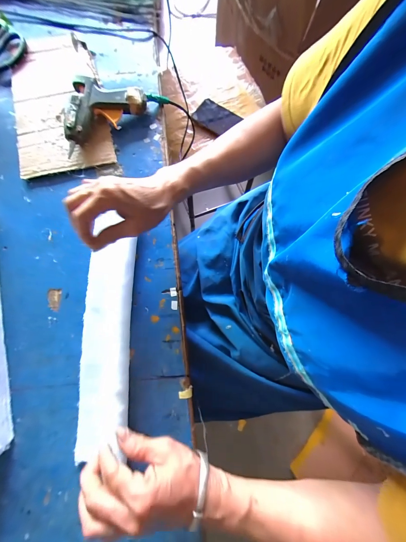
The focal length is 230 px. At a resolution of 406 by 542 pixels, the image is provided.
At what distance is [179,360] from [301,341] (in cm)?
16.6

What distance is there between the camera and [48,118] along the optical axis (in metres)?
0.376

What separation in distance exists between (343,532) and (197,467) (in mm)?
144

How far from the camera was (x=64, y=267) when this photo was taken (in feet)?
1.090

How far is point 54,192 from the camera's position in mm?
355

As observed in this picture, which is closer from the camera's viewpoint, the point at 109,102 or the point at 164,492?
the point at 164,492

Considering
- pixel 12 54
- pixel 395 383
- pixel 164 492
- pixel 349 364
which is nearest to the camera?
pixel 395 383

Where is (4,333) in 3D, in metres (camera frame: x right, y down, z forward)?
(-0.267, 0.083, 0.307)

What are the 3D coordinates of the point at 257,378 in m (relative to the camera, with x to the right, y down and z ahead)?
(0.081, 0.159, 0.340)

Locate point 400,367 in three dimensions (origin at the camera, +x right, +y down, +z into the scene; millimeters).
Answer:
(131, 64, 152)

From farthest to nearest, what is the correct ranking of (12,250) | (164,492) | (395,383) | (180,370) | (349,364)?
(12,250)
(180,370)
(164,492)
(349,364)
(395,383)

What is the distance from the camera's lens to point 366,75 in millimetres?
160

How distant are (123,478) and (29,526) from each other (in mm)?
185

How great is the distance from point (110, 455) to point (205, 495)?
0.097 m

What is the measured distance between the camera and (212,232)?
0.405 metres

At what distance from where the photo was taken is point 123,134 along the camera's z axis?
38.3cm

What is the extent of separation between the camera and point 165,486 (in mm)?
204

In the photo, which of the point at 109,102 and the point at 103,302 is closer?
the point at 103,302

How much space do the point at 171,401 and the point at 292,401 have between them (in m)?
0.188

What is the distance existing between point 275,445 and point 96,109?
119.4 centimetres

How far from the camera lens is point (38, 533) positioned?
0.264 m

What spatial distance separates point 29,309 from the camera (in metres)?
0.318

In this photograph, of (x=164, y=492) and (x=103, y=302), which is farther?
(x=103, y=302)
